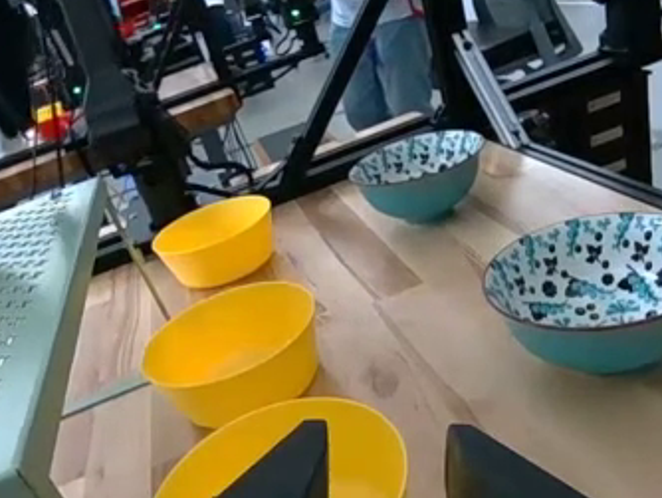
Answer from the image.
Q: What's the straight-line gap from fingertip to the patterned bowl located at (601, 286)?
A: 0.328 m.
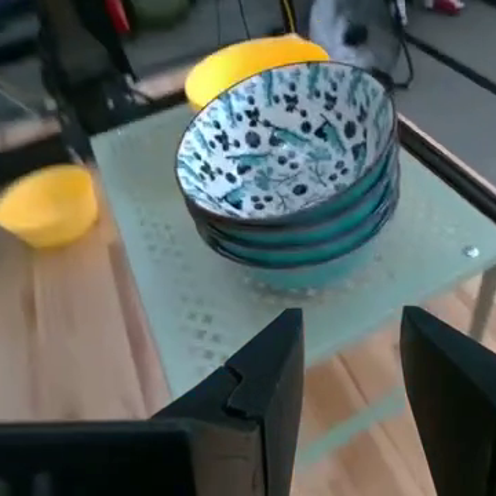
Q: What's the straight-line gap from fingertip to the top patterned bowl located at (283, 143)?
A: 0.196 m.
